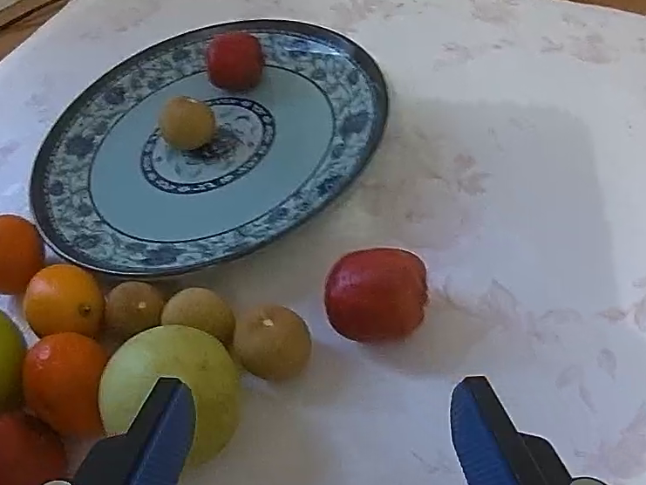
**What gripper opening do I need for the red apple? I need it in inches. Leave out the unit.**
1.3

**Give me the depth of the red apple. I need it in inches. Leave out the unit.**
6.4

